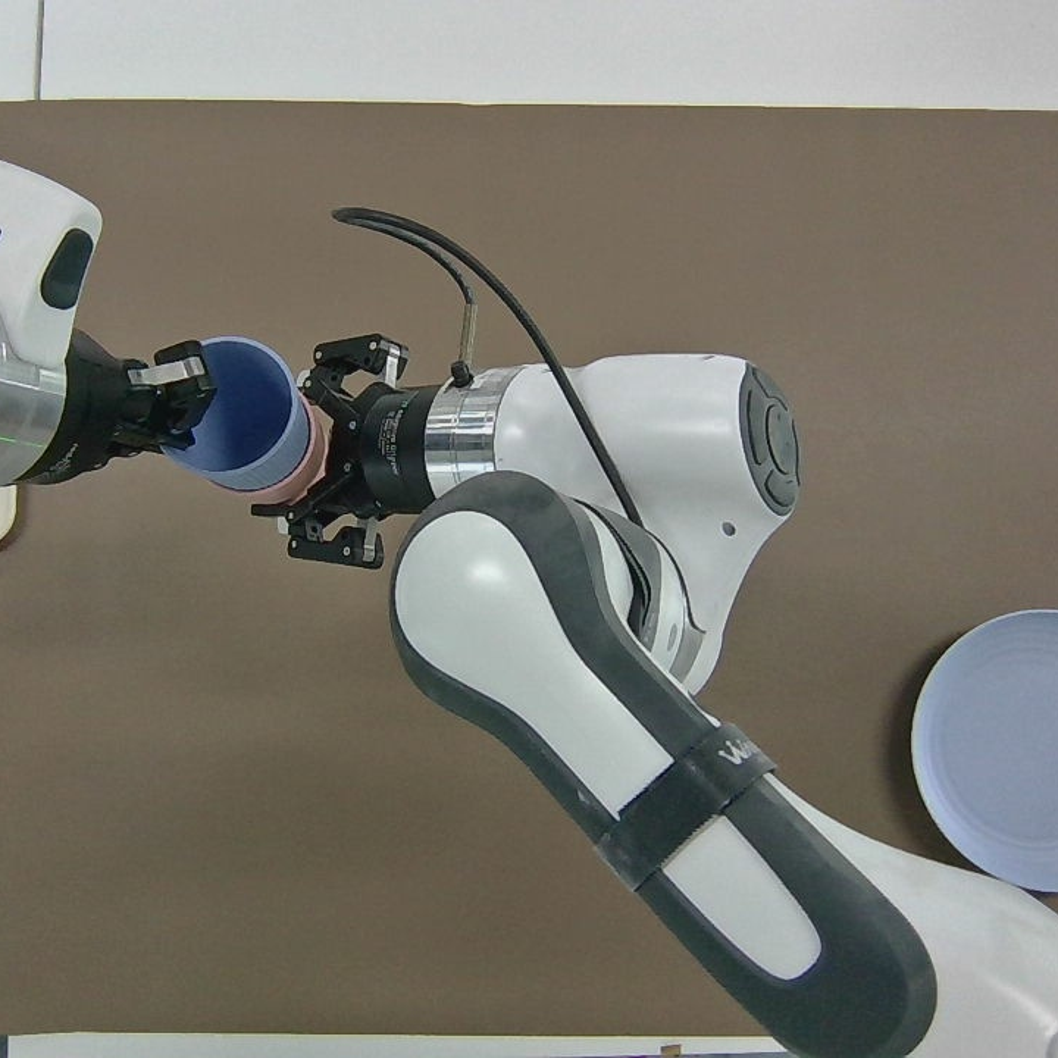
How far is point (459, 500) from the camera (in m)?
0.405
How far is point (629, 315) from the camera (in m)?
0.881
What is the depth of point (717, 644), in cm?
47.8
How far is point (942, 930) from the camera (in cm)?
32.2
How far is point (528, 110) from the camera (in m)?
0.896
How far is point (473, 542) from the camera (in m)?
0.388
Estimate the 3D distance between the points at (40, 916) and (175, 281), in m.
0.544
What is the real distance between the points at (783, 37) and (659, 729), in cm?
79.6
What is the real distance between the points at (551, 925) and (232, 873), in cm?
26.4
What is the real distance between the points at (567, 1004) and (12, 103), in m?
0.910
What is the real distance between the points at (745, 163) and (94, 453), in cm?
67.6
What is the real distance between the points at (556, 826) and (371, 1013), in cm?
21.1
